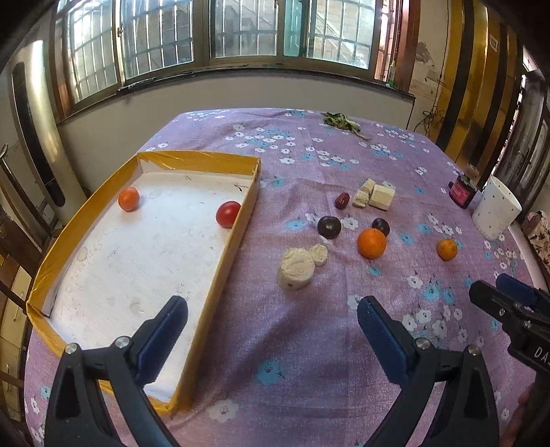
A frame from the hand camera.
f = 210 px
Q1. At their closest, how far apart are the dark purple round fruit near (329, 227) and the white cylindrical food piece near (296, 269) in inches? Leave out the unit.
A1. 2

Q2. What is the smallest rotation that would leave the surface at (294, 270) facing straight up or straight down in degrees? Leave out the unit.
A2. 6

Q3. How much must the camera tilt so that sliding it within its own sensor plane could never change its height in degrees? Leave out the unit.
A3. 44

